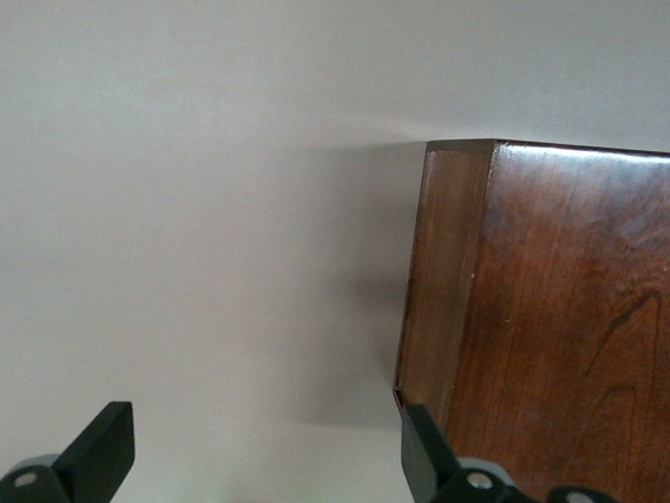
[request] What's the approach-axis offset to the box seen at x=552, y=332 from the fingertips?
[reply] About 233 mm along the axis.
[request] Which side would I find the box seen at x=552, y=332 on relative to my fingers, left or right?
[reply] Looks like right.
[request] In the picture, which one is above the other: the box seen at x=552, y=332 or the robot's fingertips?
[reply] The box seen at x=552, y=332 appears above the robot's fingertips in the picture.
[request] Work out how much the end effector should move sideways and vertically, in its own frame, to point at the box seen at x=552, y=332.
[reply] The gripper should go 234 mm to the right and 26 mm down.
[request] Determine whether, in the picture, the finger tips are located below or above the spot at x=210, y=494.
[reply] The finger tips appear above the spot at x=210, y=494 in the picture.
